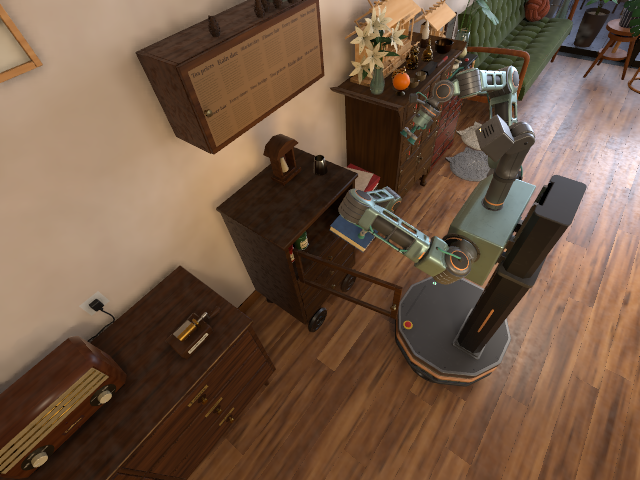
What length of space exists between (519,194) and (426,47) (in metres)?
1.211

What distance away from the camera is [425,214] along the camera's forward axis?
2.566 metres

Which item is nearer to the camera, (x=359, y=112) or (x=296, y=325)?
(x=359, y=112)

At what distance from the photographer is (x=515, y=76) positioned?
1219 millimetres

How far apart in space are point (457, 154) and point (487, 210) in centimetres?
205.1

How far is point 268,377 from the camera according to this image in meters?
1.736

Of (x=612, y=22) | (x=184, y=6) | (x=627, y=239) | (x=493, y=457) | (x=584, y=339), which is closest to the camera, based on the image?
(x=184, y=6)

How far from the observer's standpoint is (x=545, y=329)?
1.943 meters

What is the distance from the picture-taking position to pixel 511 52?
264.2 centimetres

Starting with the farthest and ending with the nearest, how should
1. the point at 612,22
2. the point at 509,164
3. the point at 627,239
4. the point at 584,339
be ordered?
the point at 612,22, the point at 627,239, the point at 584,339, the point at 509,164

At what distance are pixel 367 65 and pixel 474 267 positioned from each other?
103.0 cm

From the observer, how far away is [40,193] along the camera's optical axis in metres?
0.988

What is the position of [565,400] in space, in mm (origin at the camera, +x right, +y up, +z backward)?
(1246, -814, -1710)

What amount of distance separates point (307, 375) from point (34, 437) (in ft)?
3.951

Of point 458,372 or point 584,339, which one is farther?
point 584,339

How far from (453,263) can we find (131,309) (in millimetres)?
1266

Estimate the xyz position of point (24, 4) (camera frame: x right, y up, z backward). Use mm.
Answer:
(-696, 555, -794)

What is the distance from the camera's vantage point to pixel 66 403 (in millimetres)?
1016

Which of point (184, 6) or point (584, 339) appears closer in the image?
point (184, 6)

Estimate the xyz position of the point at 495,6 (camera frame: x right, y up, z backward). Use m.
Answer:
(1.531, 2.037, -2.940)

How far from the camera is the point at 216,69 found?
1.026 metres

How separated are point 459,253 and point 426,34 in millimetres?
1581

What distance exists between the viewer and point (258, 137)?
5.250ft
